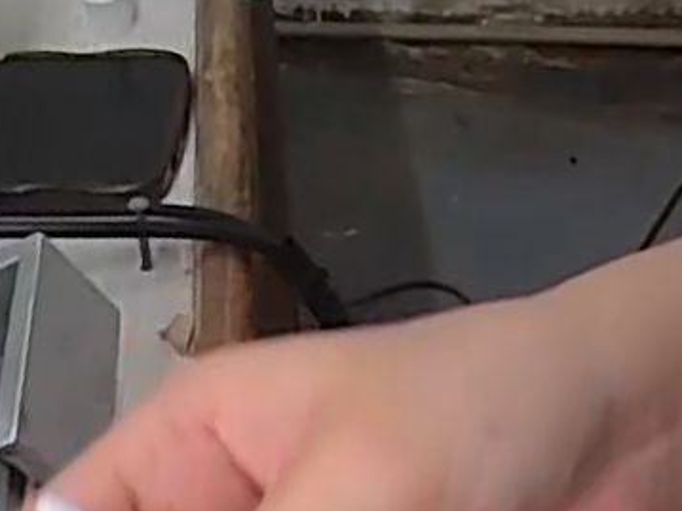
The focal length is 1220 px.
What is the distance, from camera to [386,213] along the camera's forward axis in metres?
1.477

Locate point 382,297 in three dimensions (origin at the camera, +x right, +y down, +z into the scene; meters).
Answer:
(0.047, 0.047, 1.408)

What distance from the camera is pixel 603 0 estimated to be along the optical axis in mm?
1496

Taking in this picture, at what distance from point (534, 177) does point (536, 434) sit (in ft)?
4.496

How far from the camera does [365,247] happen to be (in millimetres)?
1479

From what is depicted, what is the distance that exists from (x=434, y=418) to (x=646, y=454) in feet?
0.176

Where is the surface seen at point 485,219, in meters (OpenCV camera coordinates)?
(0.178, -0.046, 1.529)

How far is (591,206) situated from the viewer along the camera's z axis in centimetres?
157.4

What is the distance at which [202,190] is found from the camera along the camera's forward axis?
1.420 feet

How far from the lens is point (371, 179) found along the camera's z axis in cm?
145.5

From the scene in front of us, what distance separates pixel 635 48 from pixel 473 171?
256mm

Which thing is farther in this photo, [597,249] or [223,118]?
[597,249]

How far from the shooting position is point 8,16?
51.6 centimetres

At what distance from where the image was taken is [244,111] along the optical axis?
46.2 centimetres

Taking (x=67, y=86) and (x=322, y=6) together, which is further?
(x=322, y=6)

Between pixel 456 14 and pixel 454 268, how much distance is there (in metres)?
0.330

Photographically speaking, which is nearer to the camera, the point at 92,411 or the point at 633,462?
the point at 633,462

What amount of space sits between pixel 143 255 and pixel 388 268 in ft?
3.569

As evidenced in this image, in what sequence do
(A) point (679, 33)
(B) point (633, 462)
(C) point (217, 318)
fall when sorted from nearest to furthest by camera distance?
(B) point (633, 462) → (C) point (217, 318) → (A) point (679, 33)

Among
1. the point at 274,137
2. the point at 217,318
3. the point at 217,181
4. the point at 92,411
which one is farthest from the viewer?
the point at 274,137

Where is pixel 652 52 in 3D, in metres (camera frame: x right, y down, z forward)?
(0.388, -0.255, 1.539)

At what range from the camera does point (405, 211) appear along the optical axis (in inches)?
58.58

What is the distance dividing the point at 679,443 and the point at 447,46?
4.628 feet
